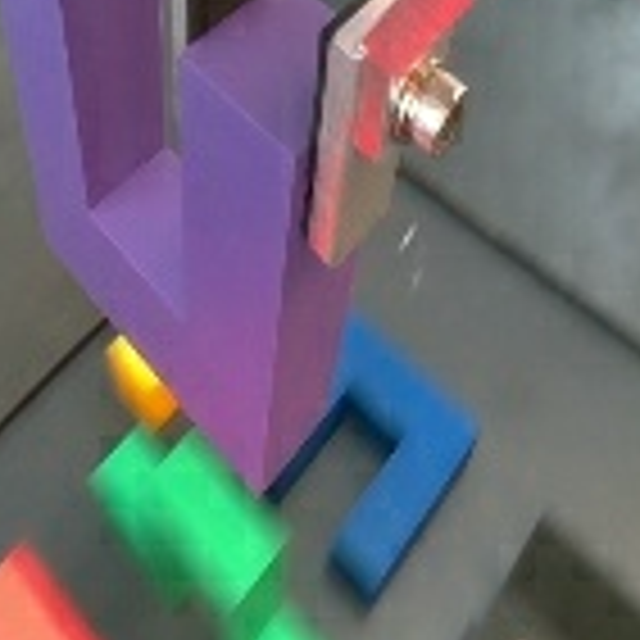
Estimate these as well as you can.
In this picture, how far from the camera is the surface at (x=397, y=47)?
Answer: The camera is 12.0 centimeters from the surface at (x=397, y=47).
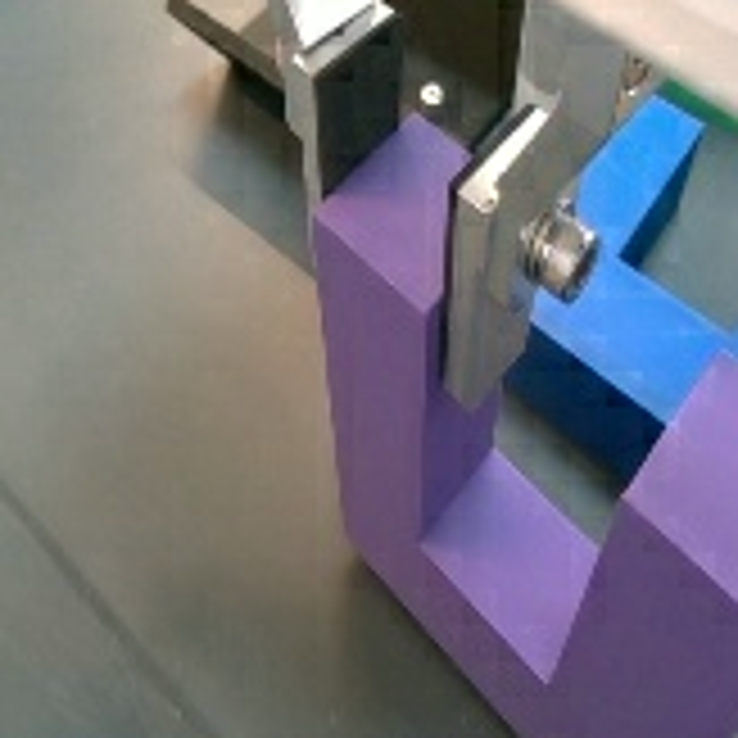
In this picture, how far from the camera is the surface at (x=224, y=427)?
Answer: The camera is 24.5 centimeters from the surface at (x=224, y=427).
